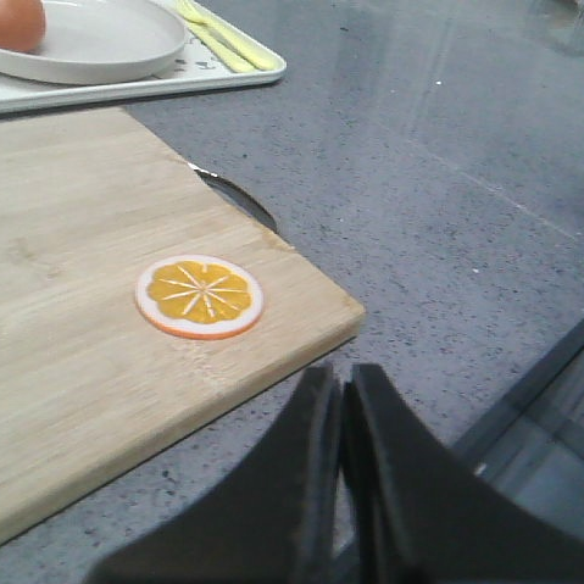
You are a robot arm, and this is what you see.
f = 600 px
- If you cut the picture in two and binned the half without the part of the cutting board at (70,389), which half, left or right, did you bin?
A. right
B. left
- A
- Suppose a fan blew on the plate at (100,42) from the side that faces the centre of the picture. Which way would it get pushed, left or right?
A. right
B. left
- B
